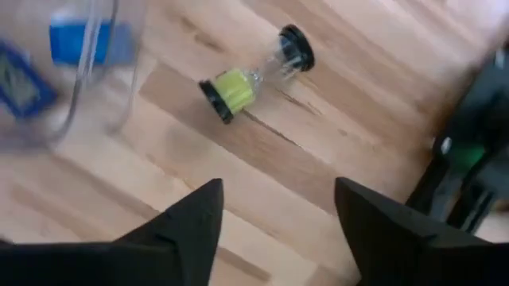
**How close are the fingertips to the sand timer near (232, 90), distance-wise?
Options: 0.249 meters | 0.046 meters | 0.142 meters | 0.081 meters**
0.142 meters

